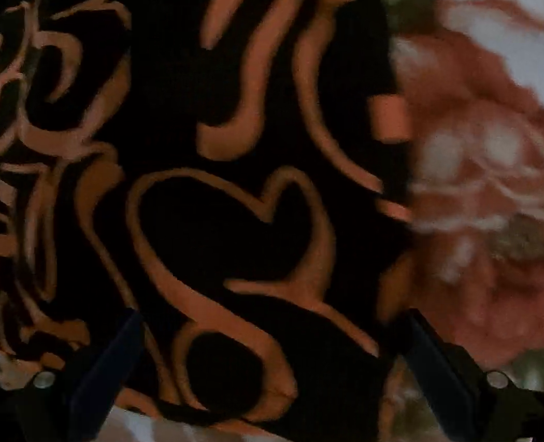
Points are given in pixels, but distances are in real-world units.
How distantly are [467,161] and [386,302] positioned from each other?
0.185ft

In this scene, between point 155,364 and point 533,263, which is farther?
point 155,364

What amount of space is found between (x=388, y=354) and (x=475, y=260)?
4.6 cm

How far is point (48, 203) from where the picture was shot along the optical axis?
0.14 metres

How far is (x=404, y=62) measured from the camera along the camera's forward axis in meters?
0.10

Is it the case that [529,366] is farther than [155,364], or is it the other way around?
[155,364]

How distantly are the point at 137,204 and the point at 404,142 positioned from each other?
105 millimetres

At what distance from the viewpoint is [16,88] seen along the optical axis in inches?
5.56

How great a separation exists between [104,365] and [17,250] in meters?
0.12

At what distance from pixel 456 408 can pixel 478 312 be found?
0.05 m

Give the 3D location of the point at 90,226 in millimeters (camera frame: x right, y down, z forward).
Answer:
(-84, 2, 131)

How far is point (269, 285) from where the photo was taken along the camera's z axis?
113mm

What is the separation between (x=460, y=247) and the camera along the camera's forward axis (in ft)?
0.32

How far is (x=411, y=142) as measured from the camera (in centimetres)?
9.8

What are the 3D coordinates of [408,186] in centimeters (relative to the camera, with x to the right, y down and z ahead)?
(4.5, -1.2, 9.9)

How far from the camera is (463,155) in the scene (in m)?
0.09

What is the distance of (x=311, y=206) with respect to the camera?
4.23 inches

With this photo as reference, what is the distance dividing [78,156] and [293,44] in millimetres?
109

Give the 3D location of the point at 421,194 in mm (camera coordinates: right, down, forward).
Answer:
(50, -9, 98)

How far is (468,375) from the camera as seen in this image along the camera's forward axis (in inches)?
2.55

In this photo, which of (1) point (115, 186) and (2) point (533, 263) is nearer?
(2) point (533, 263)
